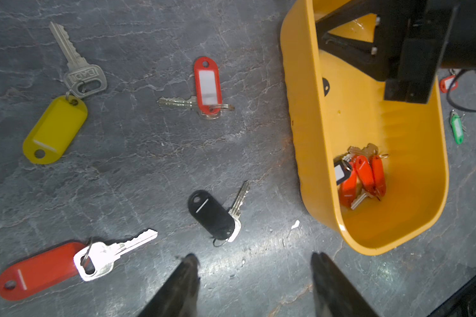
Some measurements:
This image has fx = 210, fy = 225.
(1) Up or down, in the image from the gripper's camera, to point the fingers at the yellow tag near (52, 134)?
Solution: Up
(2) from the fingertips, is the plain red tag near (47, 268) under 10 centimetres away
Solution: No
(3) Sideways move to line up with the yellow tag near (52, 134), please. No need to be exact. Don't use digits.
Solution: Fourteen centimetres left
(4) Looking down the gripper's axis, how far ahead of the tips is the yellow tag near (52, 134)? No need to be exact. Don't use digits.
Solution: Seven centimetres
